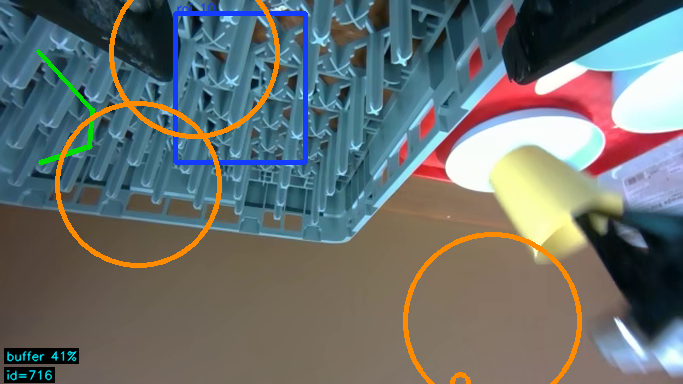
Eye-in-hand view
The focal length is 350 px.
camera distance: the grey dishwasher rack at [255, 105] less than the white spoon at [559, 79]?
no
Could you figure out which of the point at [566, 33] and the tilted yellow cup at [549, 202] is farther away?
the tilted yellow cup at [549, 202]
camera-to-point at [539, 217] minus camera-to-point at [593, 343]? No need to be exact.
-42cm
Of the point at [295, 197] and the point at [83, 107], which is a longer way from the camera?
the point at [295, 197]
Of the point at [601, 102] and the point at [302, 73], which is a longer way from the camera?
the point at [601, 102]
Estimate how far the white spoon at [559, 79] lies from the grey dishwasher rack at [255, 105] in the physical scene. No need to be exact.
31cm
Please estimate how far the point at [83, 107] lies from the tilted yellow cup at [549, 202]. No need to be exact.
47cm
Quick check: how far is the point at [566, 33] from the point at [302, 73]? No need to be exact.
24cm
